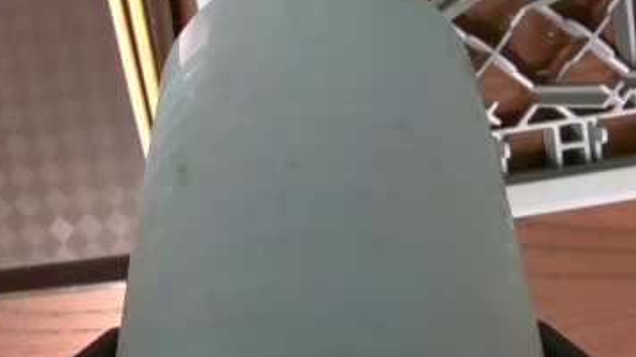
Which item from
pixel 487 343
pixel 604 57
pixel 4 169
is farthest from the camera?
pixel 4 169

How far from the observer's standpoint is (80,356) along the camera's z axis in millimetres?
80

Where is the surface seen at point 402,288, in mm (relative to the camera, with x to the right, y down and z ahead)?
(10, 13, 68)

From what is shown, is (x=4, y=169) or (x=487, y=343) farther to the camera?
(x=4, y=169)

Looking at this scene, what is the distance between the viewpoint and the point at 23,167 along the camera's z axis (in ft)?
1.108

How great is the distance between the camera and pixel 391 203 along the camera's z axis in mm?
74

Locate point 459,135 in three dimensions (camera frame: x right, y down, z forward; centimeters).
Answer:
(2.1, -0.6, 8.7)

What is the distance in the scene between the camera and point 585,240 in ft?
1.133

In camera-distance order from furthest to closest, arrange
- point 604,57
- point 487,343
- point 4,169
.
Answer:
point 4,169, point 604,57, point 487,343

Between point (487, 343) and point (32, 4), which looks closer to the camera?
point (487, 343)

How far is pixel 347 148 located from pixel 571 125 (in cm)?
27.7

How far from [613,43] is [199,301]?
320mm

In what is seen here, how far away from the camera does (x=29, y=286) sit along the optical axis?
1.133 ft

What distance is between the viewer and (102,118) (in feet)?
1.094

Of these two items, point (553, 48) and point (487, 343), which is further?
point (553, 48)

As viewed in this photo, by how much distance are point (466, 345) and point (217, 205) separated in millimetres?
35

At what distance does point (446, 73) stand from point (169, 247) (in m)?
0.052

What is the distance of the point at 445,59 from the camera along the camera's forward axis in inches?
3.84

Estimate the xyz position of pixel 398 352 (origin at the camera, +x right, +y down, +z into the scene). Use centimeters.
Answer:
(0.9, 1.9, 6.4)

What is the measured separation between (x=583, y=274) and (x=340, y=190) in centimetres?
32.1

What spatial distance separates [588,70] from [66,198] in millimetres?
311

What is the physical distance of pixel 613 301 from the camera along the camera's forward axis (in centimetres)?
35.1

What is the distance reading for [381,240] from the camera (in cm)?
7.1
